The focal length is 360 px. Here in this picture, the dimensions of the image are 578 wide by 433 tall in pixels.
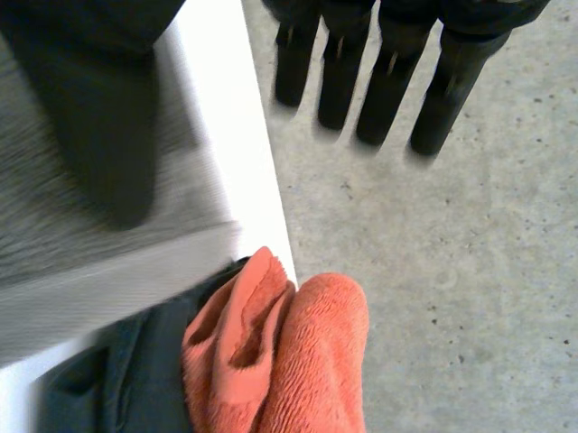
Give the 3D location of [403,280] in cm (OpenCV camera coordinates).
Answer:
(18.2, 10.4, 55.2)

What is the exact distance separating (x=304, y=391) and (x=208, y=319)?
2.45 inches

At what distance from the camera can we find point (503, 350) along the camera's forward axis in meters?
0.54

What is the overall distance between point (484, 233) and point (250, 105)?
37.9cm

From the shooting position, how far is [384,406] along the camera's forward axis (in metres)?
0.61

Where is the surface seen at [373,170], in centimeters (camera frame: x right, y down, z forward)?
(13.0, -6.3, 52.9)

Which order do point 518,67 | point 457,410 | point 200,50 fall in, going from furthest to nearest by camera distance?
1. point 457,410
2. point 518,67
3. point 200,50

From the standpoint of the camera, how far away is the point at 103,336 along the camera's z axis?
0.19m

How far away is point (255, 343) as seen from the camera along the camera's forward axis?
7.54 inches

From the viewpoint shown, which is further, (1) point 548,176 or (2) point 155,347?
(1) point 548,176

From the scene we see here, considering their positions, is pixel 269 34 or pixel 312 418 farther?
pixel 269 34

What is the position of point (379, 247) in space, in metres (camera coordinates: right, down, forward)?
(0.145, 0.053, 0.551)

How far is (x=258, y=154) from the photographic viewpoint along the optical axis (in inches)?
19.72

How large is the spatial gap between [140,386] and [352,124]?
45.7cm

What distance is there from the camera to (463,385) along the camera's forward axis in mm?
563

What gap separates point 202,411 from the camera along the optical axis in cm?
16.3

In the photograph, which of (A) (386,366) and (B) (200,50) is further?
(A) (386,366)

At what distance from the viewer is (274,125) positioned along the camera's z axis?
55.3 centimetres

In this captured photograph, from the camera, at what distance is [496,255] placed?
50.9 centimetres

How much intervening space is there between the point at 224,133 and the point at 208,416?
0.959ft

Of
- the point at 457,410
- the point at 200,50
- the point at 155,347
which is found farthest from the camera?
the point at 457,410

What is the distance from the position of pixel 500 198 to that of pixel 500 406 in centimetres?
33.2

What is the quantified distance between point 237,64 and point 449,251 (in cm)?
40.0
